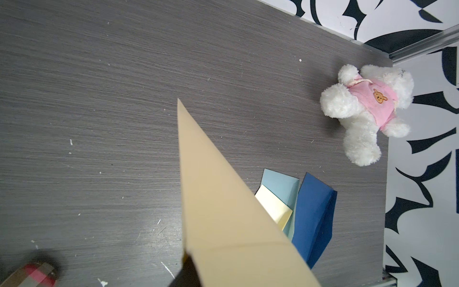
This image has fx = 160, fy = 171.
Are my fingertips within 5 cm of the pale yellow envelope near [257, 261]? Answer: yes
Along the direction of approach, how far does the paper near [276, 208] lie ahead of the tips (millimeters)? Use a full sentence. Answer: The remaining forward travel before the fingers are even with the paper near [276, 208] is 222 mm.
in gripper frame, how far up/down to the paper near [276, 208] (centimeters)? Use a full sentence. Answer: For the arm to point straight at the paper near [276, 208], its up/down shift in the end effector's frame is 24.2 cm down.
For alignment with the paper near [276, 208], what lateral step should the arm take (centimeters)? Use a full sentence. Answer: Taken left-right from the claw, the paper near [276, 208] is located 10.8 cm to the right.
